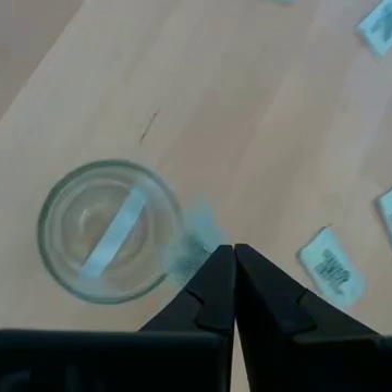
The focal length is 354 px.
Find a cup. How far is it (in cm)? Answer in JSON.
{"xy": [61, 256], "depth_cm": 20.8}
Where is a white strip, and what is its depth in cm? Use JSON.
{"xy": [111, 233], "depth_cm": 21.6}
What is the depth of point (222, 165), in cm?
24.6
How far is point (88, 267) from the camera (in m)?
0.212
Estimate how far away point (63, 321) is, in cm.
20.8
